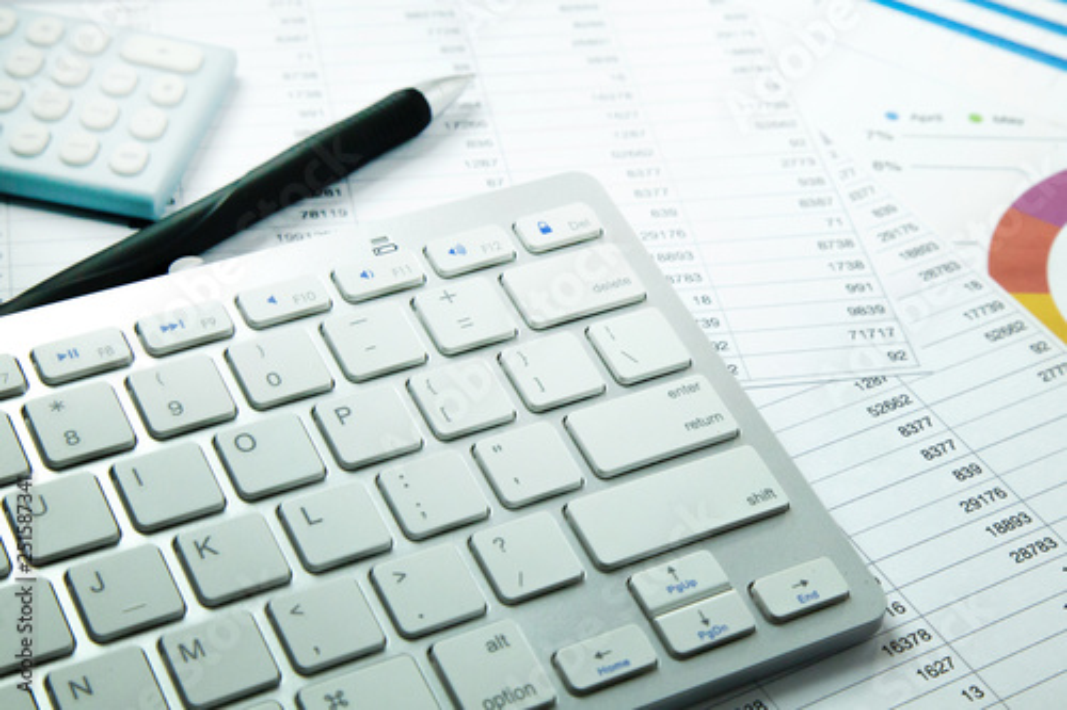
Give me the width of the gray keyboard key at column 231, row 559, please. Answer in metres.
=> The gray keyboard key at column 231, row 559 has a width of 0.016 m.
Estimate the actual length of the keyboard key at column 675, row 506. Answer in metres.
=> The actual length of the keyboard key at column 675, row 506 is close to 0.034 m.
